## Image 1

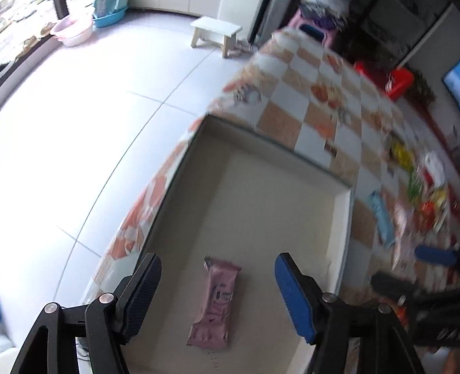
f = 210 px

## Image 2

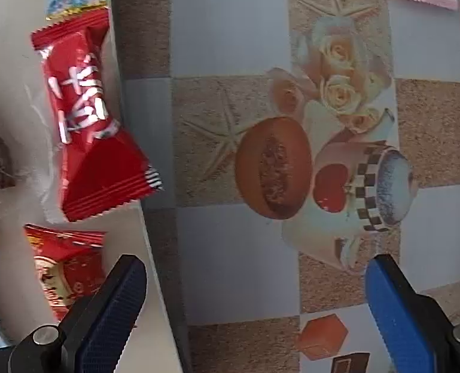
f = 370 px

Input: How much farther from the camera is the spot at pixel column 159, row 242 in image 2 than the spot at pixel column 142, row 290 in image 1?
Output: 0.107 meters
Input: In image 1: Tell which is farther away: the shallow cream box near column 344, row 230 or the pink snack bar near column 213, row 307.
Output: the shallow cream box
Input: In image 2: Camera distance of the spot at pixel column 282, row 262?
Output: 0.193 meters
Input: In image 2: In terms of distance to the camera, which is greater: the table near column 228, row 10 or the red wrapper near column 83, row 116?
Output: the table
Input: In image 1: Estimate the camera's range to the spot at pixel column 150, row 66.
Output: 1.018 meters
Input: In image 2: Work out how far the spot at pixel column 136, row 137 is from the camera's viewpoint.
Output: 0.179 meters
